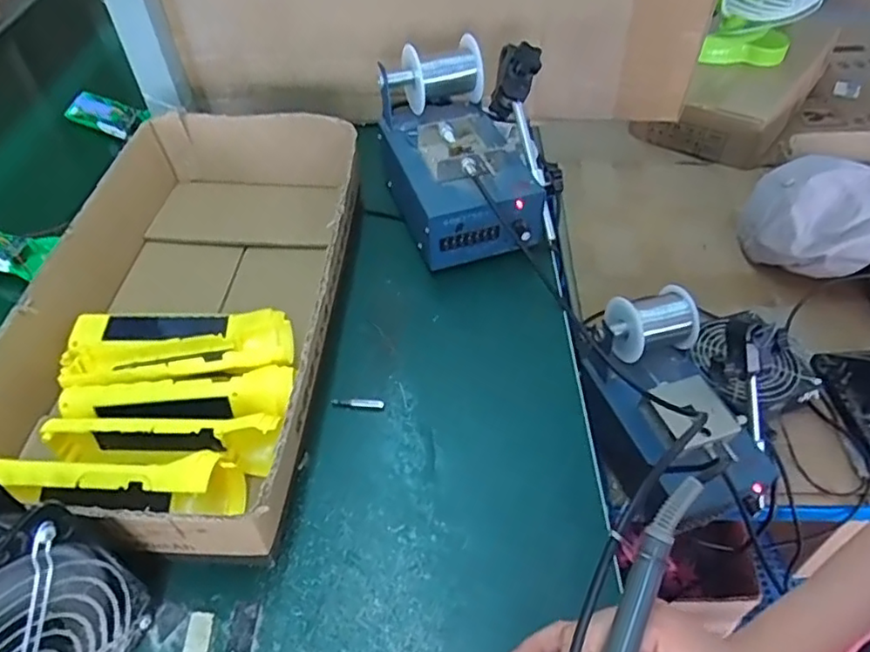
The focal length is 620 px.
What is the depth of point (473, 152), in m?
0.55
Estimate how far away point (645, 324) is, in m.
0.60
